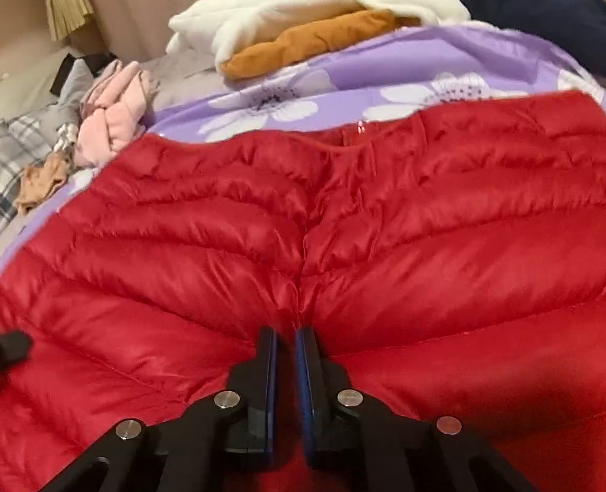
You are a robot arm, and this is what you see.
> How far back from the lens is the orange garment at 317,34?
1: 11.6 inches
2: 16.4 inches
2
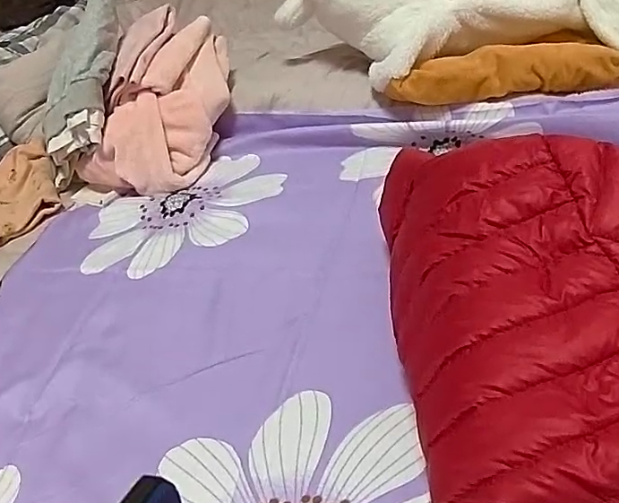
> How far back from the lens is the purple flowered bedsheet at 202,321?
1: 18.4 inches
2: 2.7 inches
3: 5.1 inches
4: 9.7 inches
1
